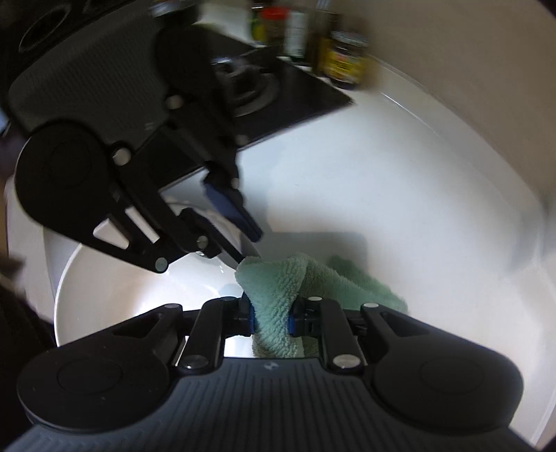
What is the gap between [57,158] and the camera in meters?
0.084

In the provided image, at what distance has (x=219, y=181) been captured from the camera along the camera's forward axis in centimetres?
18.8

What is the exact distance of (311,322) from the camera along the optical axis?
102 mm

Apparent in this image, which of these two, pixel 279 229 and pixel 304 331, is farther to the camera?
pixel 279 229

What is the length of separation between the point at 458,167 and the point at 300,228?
0.975 ft

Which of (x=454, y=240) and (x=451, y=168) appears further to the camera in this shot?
(x=451, y=168)

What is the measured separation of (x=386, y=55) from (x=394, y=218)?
1.028 feet

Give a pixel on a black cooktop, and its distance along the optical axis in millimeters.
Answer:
[295,101], 381 millimeters

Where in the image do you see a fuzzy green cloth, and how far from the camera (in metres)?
(275, 296), 0.113 metres

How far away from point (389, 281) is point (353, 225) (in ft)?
0.235

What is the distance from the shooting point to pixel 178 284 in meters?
0.231

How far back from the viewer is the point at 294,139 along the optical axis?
339mm

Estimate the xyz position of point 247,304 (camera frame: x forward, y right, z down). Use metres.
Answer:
(0.110, -0.011, 0.033)

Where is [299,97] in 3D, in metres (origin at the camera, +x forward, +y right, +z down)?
(0.389, 0.045, -0.212)

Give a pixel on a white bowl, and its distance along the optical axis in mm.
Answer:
[122,289], 212 mm

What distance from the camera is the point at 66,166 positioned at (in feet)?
0.289

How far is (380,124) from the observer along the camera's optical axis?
0.372 m

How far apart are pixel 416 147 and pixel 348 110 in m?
0.126

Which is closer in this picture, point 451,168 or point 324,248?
point 324,248

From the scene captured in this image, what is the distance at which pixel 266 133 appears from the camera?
0.337 meters
